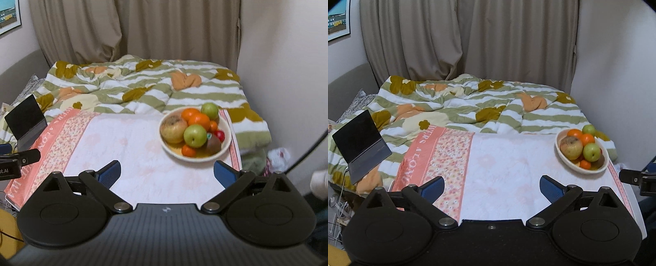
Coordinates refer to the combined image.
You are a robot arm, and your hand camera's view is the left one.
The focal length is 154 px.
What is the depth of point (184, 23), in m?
1.177
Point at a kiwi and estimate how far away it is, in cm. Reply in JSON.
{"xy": [214, 144], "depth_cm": 36.3}
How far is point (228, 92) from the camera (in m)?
0.900
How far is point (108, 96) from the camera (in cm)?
91.4
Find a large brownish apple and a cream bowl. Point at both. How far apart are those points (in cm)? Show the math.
Large brownish apple: at (173, 129), depth ≈ 37.3 cm
Cream bowl: at (226, 143), depth ≈ 37.5 cm
Offset across the image ≈ 14.4 cm
Depth offset = 37.5 − 37.3 = 0.2 cm
Straight-line distance = √(offset across the image² + depth offset²) = √(14.4² + 0.2²) = 14.4 cm
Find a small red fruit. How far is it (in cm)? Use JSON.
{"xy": [220, 135], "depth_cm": 39.9}
